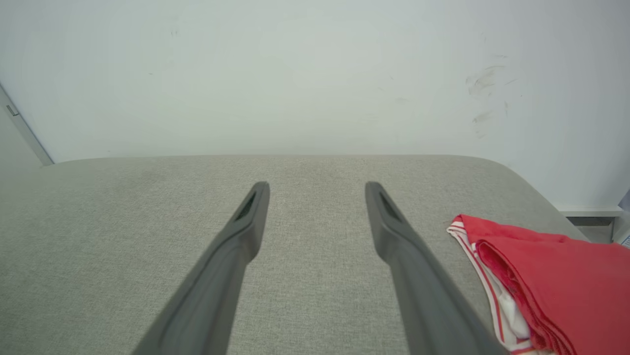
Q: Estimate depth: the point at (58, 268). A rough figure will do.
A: Roughly 11in from the viewpoint.
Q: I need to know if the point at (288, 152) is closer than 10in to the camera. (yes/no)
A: No.
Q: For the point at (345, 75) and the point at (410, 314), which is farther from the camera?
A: Farther: the point at (345, 75)
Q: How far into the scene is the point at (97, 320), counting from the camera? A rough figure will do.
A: Roughly 9in from the viewpoint.
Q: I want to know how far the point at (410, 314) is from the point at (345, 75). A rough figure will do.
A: ~23in
